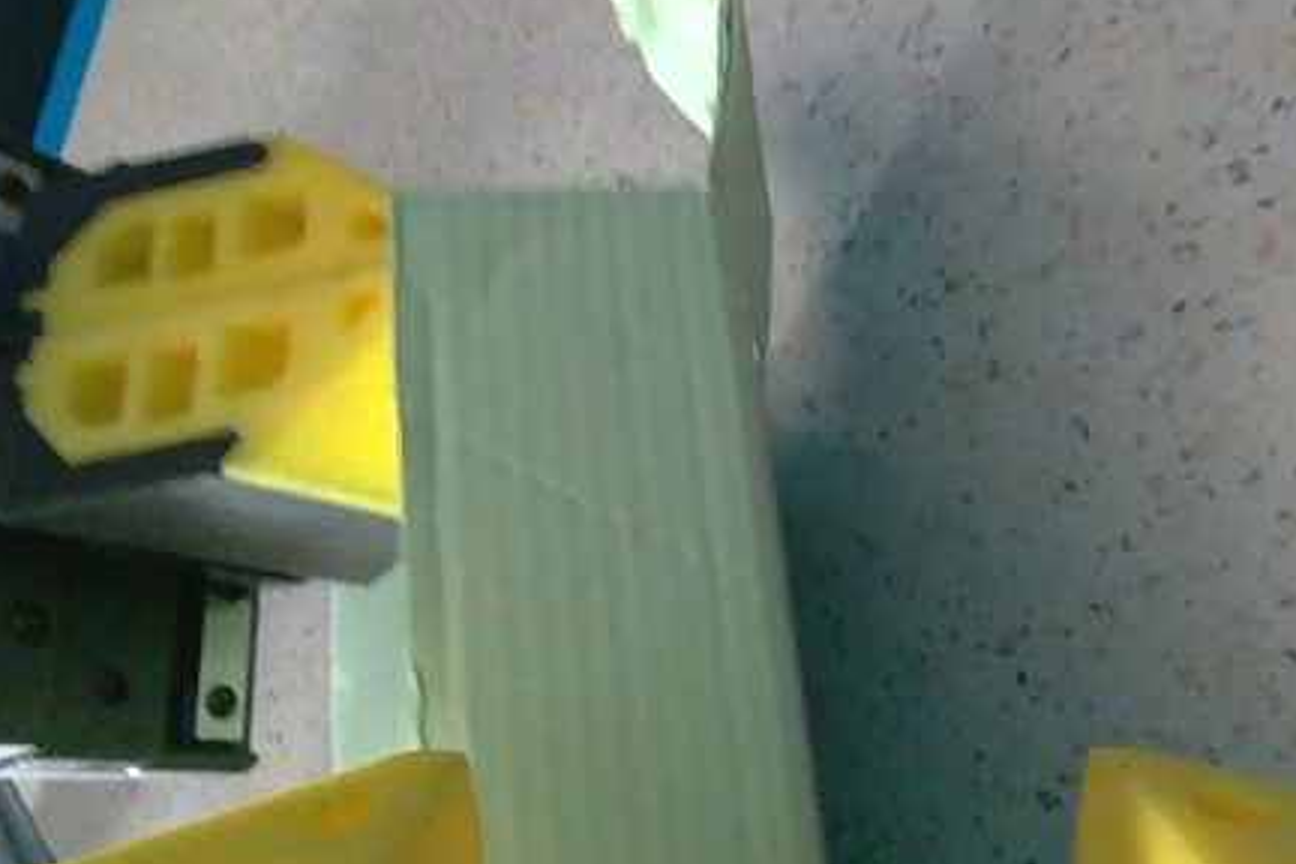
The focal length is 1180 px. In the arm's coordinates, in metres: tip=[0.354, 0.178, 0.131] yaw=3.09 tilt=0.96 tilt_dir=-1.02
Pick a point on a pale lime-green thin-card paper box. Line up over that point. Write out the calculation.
Pale lime-green thin-card paper box: pixel (583, 622)
Going straight down, the gripper lands at: (1261, 760)
Error right in the image ≈ -0.038 m
Error up in the image ≈ 0.017 m
Image right, in the arm's axes = (cos(yaw), sin(yaw)) = (cos(3.09), sin(3.09)) = (-0.999, 0.052)
Image up, in the arm's axes = (-sin(yaw), cos(yaw)) = (-0.052, -0.999)
Move = error right × image right + error up × image up = -0.038 × (-0.999, 0.052) + 0.017 × (-0.052, -0.999) = (0.037, -0.019) m
New position = tip + move = (0.354, 0.178) + (0.037, -0.019) = (0.391, 0.159) m
Length of the move = √(0.037² + (-0.019)²) = 0.042 m
Lined up to begin with (within 0.02 m)? 0.042 ≥ 0.02, so no
